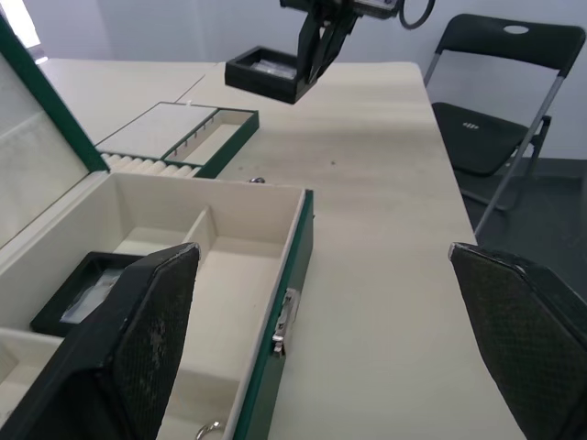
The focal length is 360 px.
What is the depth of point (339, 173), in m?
0.383
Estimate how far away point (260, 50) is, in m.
0.334
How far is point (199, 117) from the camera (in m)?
0.464
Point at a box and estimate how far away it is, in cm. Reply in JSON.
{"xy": [176, 139], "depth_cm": 41.9}
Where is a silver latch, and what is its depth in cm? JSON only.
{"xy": [282, 335], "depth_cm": 17.2}
